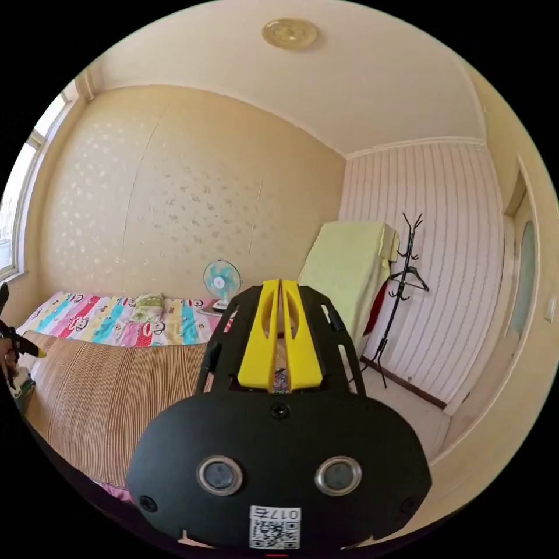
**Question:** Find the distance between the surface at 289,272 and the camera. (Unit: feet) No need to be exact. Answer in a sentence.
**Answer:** From the lens, the surface at 289,272 is about 7 feet away.

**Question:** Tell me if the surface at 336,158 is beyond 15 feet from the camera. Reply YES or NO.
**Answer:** NO

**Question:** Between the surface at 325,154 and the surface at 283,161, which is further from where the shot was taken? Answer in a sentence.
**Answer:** Of the surface at 283,161 and the surface at 325,154, the camera is farther from the surface at 325,154.

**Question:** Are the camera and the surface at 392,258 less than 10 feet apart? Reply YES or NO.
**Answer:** YES

